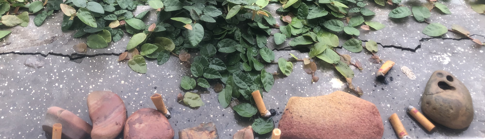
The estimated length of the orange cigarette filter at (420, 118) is 1 inch.
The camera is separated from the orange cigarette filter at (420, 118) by 10 inches.
